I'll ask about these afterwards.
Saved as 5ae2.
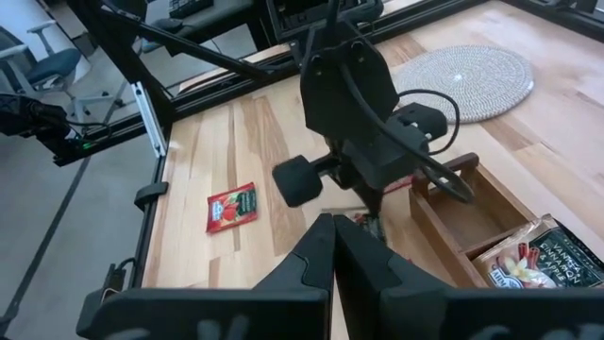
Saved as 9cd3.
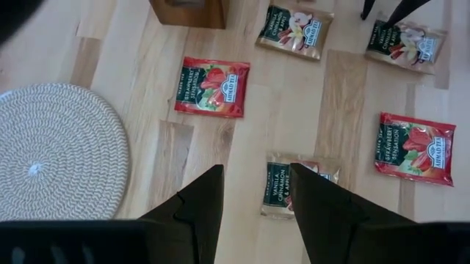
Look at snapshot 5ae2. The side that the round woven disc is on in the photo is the right.
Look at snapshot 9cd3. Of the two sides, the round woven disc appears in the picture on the left.
